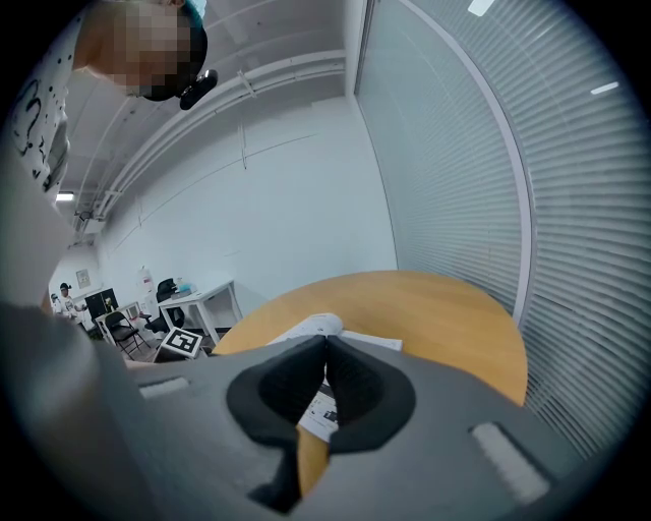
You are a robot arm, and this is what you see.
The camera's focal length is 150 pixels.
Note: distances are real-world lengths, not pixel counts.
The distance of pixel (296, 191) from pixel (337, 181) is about 0.4 metres.
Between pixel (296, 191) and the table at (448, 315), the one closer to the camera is the table at (448, 315).
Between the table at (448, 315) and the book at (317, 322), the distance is 0.4 metres.
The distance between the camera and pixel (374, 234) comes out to 1.5 metres.
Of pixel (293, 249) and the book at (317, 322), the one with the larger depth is pixel (293, 249).
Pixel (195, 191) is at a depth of 1.6 metres.
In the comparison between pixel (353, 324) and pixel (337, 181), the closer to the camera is pixel (353, 324).
